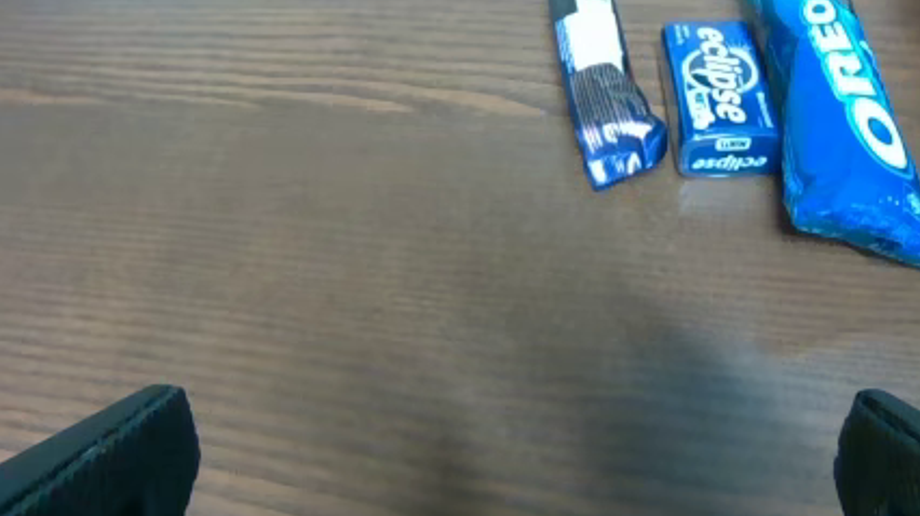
[request] Which way to the glossy blue cookie packet @ (854, 188) from the tool tip, left or right?
[reply] right
[request] How should I move, left or right, to get my gripper in line with the box @ (724, 126)?
[reply] right
[request] Determine if the end effector, advanced 0.077 metres along its pointing direction, would still be short of the box @ (724, 126). True or false?
[reply] True.
